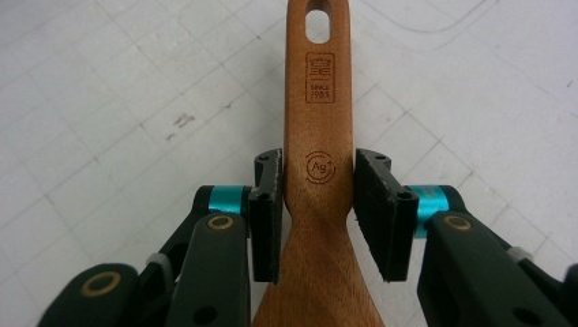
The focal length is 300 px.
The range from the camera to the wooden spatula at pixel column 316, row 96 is 93mm.
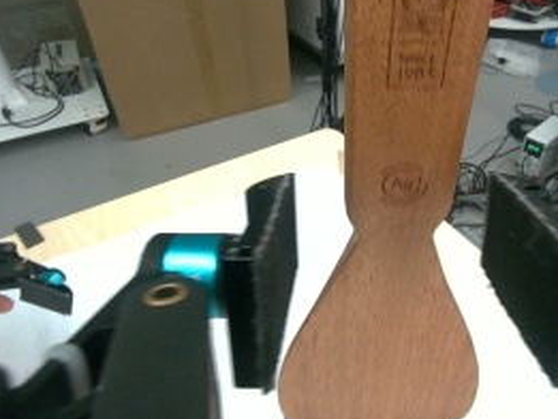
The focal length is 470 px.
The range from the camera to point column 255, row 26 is 1919mm.
